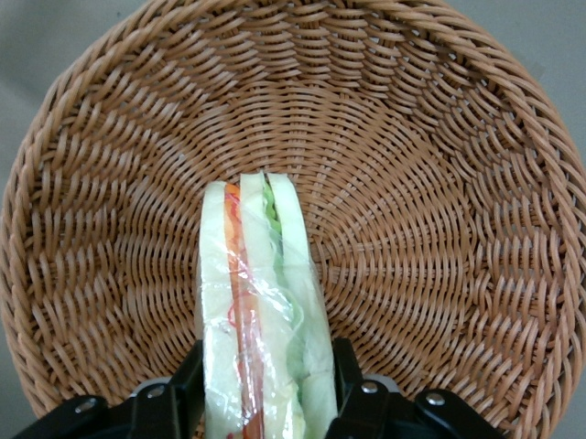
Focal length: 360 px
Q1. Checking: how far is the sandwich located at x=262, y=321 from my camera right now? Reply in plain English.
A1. Approximately 13.2 centimeters.

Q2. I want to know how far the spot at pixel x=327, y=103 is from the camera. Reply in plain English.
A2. The depth is 20.8 centimeters.

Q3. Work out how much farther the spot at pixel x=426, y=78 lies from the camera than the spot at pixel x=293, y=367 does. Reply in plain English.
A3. The gap is 5.6 centimeters.

